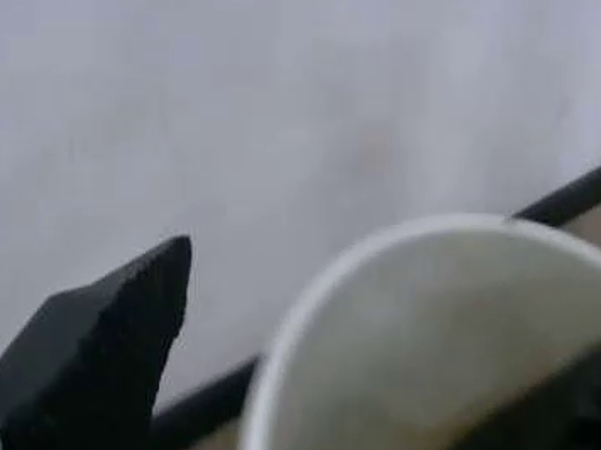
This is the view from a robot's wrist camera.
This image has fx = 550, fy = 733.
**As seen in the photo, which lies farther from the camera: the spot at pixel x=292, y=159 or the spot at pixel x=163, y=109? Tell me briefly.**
Looks like the spot at pixel x=292, y=159.

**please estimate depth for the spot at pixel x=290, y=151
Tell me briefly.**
Its depth is about 43.6 cm.

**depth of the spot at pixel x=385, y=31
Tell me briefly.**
It's about 42.7 cm away.

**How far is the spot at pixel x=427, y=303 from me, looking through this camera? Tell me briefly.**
It's about 33.6 cm away.

